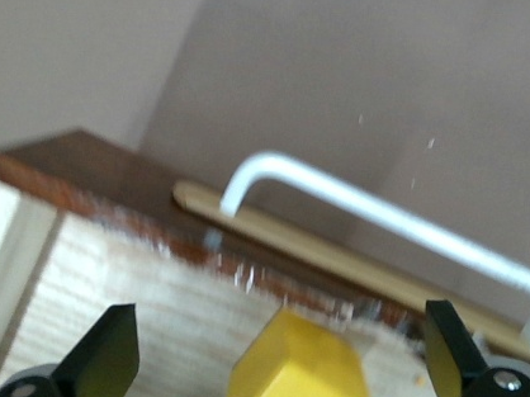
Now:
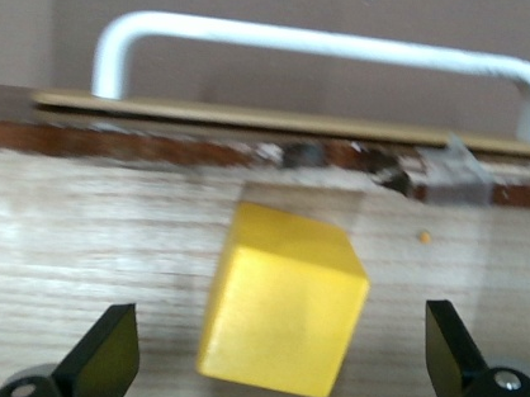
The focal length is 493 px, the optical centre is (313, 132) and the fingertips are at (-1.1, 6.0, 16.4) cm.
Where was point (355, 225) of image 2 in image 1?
[369, 352]
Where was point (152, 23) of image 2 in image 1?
[278, 167]
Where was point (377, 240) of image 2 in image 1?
[381, 370]
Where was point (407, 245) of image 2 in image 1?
[404, 382]
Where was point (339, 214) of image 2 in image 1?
[359, 340]
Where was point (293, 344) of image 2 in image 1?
out of view
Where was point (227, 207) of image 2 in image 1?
[274, 306]
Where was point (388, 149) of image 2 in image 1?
[427, 326]
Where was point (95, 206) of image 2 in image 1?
[172, 271]
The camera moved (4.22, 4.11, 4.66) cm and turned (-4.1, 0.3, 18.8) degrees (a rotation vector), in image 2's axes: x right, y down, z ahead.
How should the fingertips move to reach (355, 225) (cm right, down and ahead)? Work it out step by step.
Same point in image 1: (369, 352)
Lens distortion: small
With the camera's turn undone = (369, 352) rotated by (4.1, -0.3, -18.8) degrees = (425, 283)
Shift in x = 425 - 355 = 70 px
Pixels from centre = 425 - 313 = 112 px
Depth = (focal length * move right - pixels from centre * move ahead) / shift = (493 * 4.22 - 112 * 4.66) / 70 = (2080.46 - 521.92) / 70 = 1558.54 / 70 = 22.3 cm
Right of the camera = (x - centre x) * depth / focal length = (355 - 313) * 22.3 / 493 = 1.9 cm
Down from the camera = (y - centre y) * depth / focal length = (225 - 132) * 22.3 / 493 = 4.2 cm
Offset = (right, down, depth) - fingertips = (1.9, 4.2, 22.3) - (-1.1, 6.0, 16.4) = (3.0, -1.8, 5.9) cm
Is that point where the fingertips would close? no
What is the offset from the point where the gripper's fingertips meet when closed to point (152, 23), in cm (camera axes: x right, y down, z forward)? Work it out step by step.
Same point in image 1: (278, 167)
Lens distortion: small
With the camera's turn undone = (278, 167) rotated by (4.1, -0.3, -18.8) degrees = (283, 142)
Shift in x = 283 - 152 = 131 px
Pixels from centre = 283 - 313 = -30 px
Depth = (focal length * move right - pixels from centre * move ahead) / shift = (493 * 4.22 - (-30) * 4.66) / 131 = (2080.46 - (-139.8)) / 131 = 2220.26 / 131 = 16.9 cm
Right of the camera = (x - centre x) * depth / focal length = (152 - 313) * 16.9 / 493 = -5.5 cm
Down from the camera = (y - centre y) * depth / focal length = (23 - 132) * 16.9 / 493 = -3.7 cm
Offset = (right, down, depth) - fingertips = (-5.5, -3.7, 16.9) - (-1.1, 6.0, 16.4) = (-4.4, -9.7, 0.5) cm
Is that point where the fingertips would close? no
